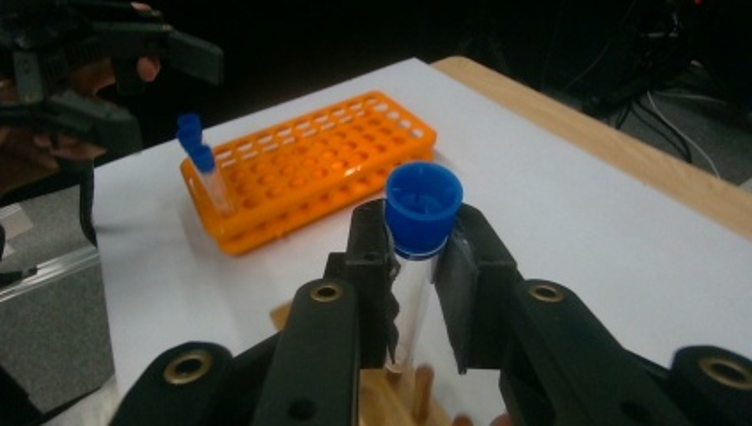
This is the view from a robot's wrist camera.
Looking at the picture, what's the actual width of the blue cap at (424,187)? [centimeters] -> 1.4 cm
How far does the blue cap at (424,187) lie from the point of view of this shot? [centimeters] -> 8.1 cm
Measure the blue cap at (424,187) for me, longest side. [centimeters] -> 2.1 cm
